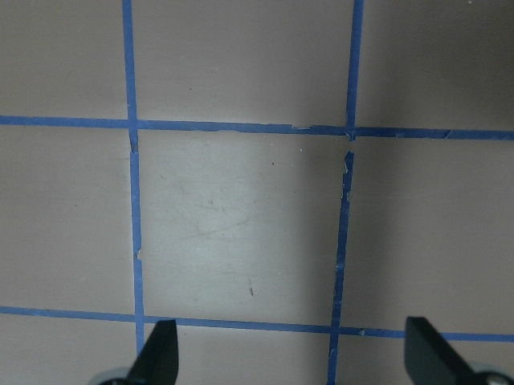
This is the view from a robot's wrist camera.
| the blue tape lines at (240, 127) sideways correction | left by 3.5 centimetres |
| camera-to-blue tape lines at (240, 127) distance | 40.5 centimetres |
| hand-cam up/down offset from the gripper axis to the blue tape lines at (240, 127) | up by 10.2 centimetres |
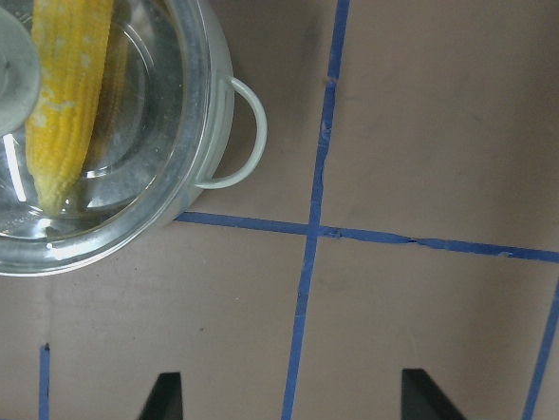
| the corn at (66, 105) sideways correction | left by 14.2 centimetres |
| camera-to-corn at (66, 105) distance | 30.1 centimetres |
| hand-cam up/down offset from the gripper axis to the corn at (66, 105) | up by 12.5 centimetres |
